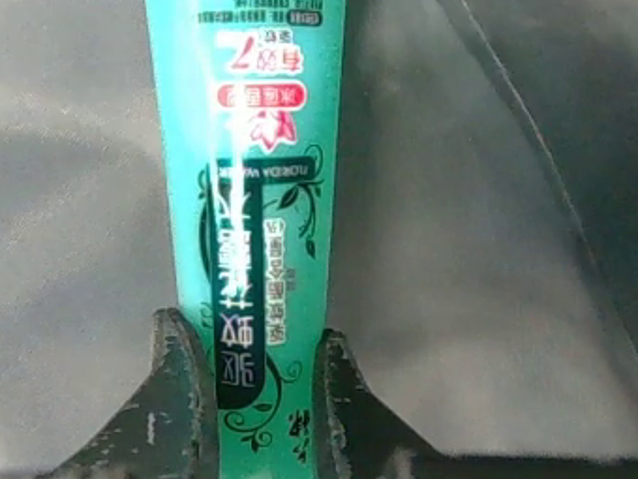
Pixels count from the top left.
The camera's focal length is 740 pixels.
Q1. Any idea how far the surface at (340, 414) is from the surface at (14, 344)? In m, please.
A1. Close to 0.097 m.

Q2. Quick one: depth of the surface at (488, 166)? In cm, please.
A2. Its depth is about 14.1 cm.

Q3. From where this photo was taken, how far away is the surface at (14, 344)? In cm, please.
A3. Roughly 16.3 cm.

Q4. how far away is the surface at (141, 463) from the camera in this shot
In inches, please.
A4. It's roughly 3.2 in from the lens.

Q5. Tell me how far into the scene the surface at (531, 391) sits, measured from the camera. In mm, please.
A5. Its depth is about 150 mm.

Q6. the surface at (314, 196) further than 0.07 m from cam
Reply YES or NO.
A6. YES.

